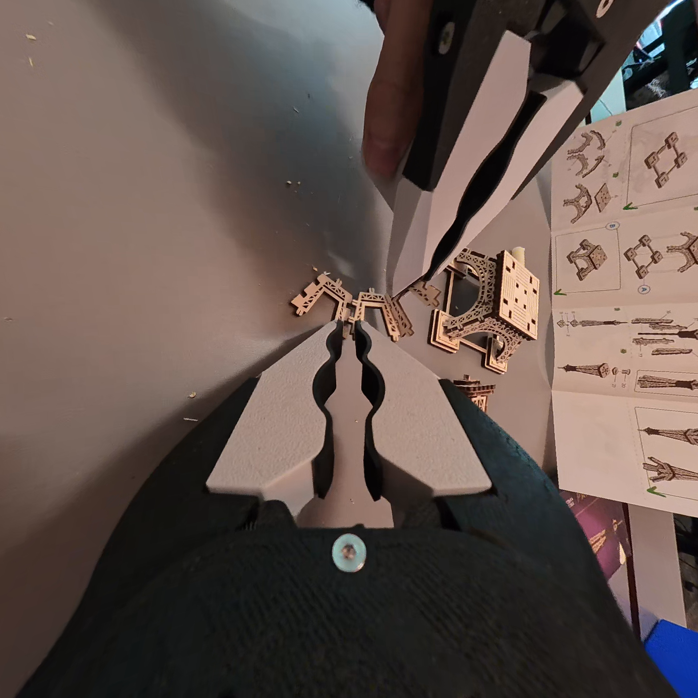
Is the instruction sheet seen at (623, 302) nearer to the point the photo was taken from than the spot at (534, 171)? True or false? False.
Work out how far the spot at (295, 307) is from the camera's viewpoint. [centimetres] 15.1
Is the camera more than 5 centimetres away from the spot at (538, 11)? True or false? True.
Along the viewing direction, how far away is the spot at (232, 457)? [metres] 0.070
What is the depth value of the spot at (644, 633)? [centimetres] 31.9
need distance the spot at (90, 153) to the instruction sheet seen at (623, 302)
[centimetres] 38.2
